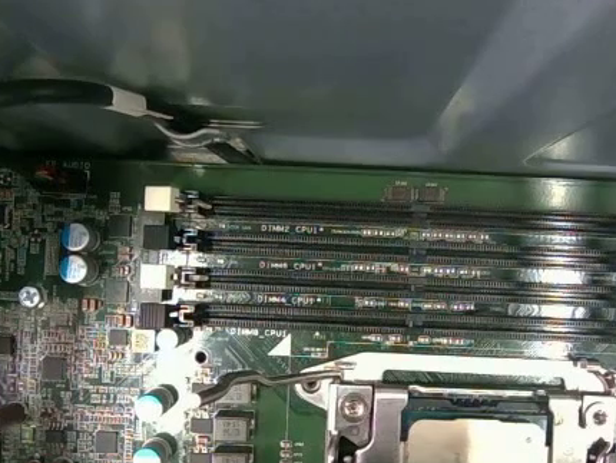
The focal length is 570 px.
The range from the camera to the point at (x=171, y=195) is 152 mm.
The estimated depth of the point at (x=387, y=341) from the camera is 163 mm.
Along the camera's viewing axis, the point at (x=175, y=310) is 153 mm out.
